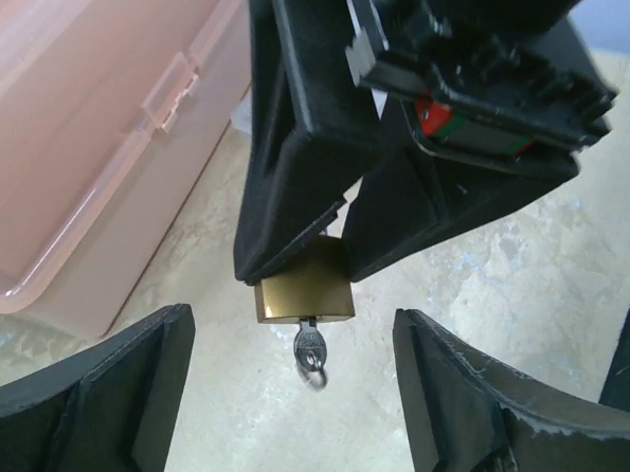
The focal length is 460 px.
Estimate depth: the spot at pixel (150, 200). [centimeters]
40.8 cm.

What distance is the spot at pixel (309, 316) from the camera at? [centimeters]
15.6 cm.

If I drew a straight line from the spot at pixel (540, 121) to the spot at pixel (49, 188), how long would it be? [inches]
12.7 in.

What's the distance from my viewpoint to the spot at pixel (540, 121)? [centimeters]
9.9 cm.

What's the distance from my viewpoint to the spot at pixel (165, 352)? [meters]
0.122 m.

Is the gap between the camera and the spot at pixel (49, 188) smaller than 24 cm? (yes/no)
No.

